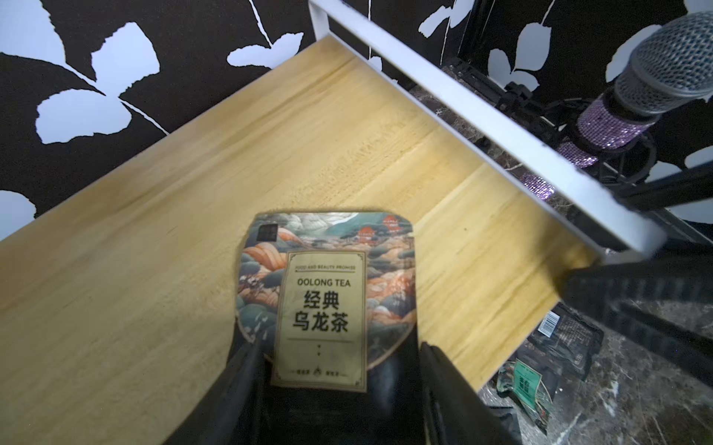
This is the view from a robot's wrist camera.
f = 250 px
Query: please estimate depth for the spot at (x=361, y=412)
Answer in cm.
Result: ~7.6 cm
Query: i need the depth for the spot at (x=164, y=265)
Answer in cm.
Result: ~12.3 cm
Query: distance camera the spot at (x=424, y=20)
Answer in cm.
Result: ~50.8 cm
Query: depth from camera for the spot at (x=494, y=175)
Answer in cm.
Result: ~12.4 cm
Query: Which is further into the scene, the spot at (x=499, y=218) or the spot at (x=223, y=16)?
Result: The spot at (x=223, y=16)
